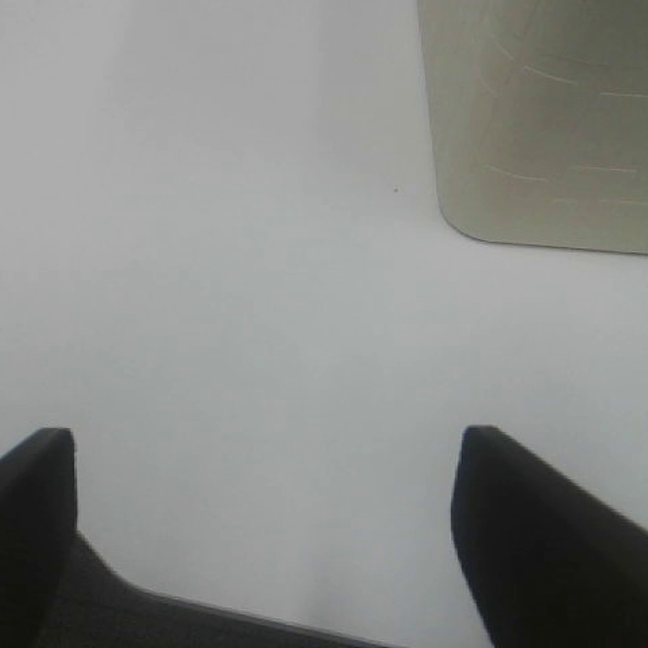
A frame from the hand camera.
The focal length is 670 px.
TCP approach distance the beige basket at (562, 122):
0.23 metres
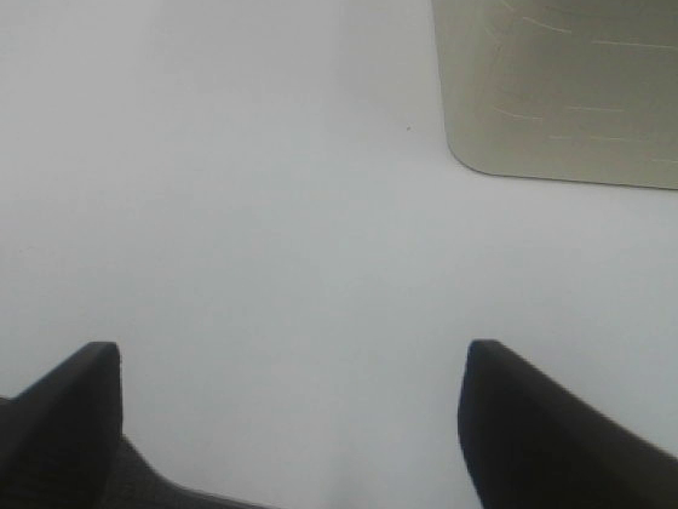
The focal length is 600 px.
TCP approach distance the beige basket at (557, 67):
0.23 metres
